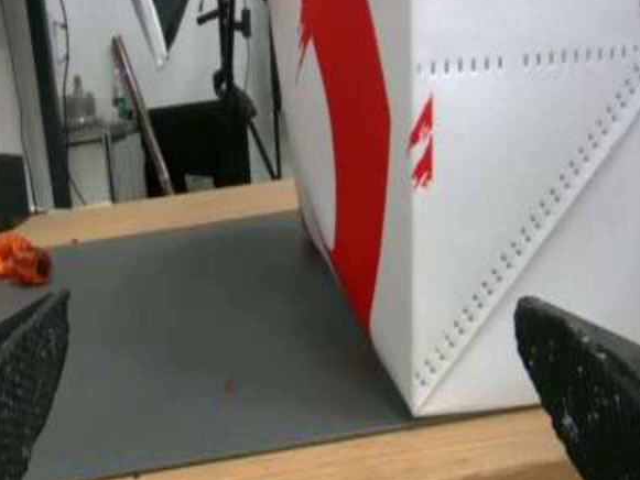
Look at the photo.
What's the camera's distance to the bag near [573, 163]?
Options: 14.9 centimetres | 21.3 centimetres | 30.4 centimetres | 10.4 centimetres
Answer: 21.3 centimetres
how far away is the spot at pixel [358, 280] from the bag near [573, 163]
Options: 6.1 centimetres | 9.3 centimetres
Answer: 9.3 centimetres
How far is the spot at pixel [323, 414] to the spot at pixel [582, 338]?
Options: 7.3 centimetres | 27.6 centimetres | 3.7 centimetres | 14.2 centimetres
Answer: 14.2 centimetres
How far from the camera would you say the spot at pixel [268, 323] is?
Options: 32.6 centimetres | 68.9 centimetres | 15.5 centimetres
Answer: 32.6 centimetres
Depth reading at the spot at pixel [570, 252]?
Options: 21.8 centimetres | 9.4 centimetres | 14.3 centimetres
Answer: 21.8 centimetres
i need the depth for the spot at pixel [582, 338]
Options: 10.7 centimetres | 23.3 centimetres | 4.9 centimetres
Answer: 10.7 centimetres
